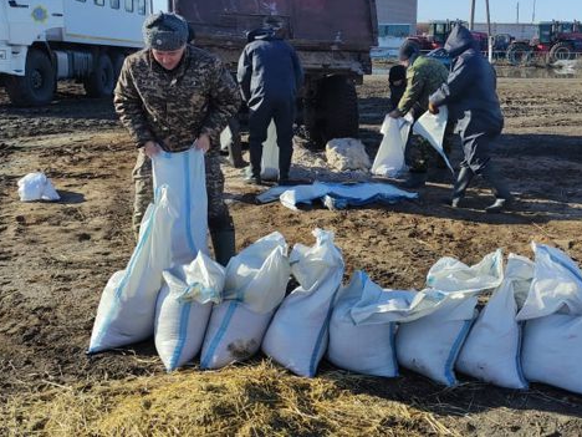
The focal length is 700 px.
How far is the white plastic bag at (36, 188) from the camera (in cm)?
621.5
